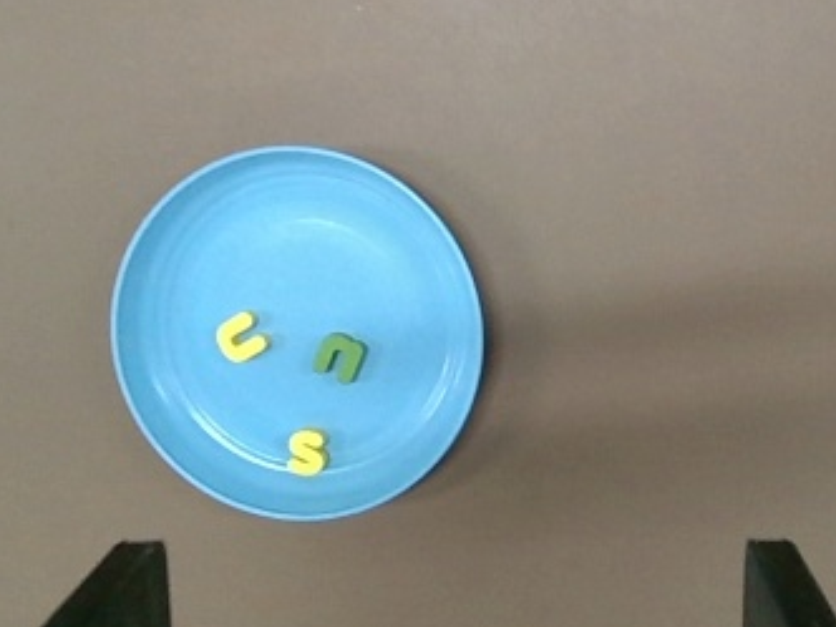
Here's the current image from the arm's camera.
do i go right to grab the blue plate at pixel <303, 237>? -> No
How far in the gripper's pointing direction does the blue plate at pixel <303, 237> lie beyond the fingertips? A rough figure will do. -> 0.36 metres
